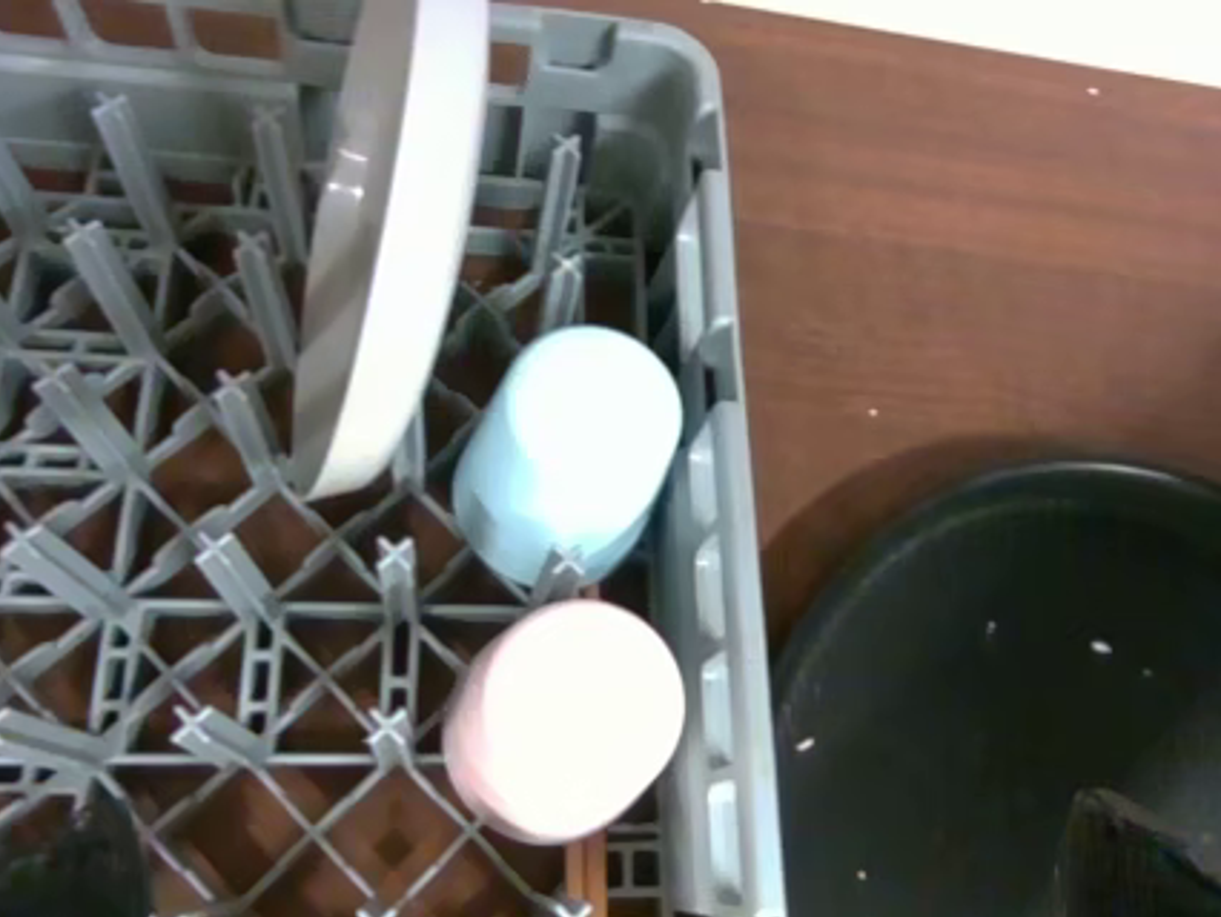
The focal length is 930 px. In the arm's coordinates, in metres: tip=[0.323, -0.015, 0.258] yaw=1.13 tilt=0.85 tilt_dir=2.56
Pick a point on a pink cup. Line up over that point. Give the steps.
Pink cup: pixel (566, 717)
Where the gripper would land: (492, 873)
Error right in the picture ≈ 0.014 m
Error up in the picture ≈ 0.039 m
Picture right, in the arm's axes = (cos(yaw), sin(yaw)) = (cos(1.13), sin(1.13)) = (0.427, 0.904)
Picture up, in the arm's axes = (-sin(yaw), cos(yaw)) = (-0.904, 0.427)
Move = error right * picture right + error up * picture up = 0.014 * (0.427, 0.904) + 0.039 * (-0.904, 0.427) = (-0.029, 0.029) m
Target = tip + move = (0.323, -0.015) + (-0.029, 0.029) = (0.294, 0.014) m
Distance to move = sqrt((-0.029)^2 + 0.029^2) = 0.041 m
Lined up to begin with (within 0.02 m)? 0.041 >= 0.02, so no
